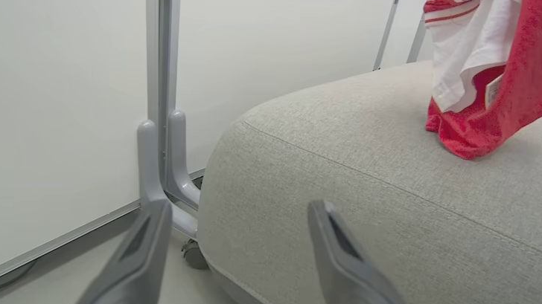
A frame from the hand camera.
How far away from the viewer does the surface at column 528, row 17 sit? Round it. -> about 13 inches
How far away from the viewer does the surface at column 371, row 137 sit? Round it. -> about 16 inches
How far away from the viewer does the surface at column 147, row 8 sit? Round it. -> about 23 inches
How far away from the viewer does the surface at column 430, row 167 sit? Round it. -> about 14 inches
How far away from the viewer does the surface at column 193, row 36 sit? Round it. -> about 27 inches
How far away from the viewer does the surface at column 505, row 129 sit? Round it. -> about 15 inches
